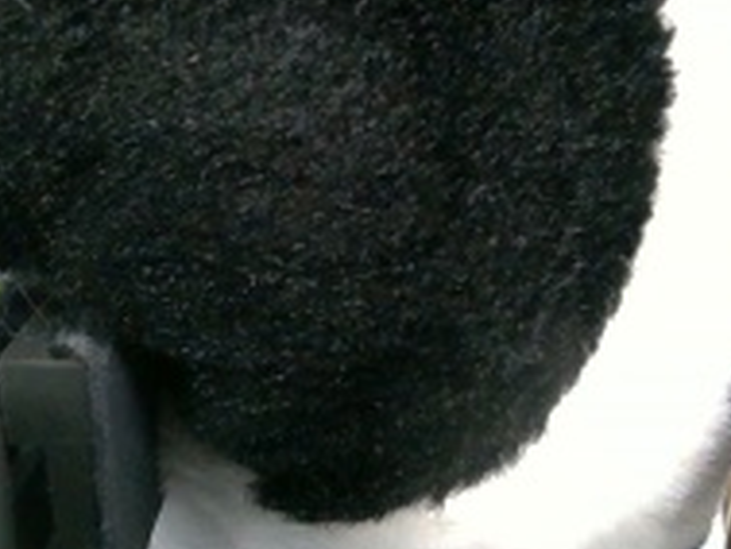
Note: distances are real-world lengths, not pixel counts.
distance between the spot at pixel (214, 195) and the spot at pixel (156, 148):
0.6 cm
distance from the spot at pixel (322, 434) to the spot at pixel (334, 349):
1.0 cm
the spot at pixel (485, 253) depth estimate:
7.1 cm
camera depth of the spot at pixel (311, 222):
6.9 cm
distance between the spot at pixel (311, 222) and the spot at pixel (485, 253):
1.5 cm
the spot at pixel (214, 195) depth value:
6.8 cm
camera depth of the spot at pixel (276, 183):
6.8 cm
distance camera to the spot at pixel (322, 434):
7.8 cm
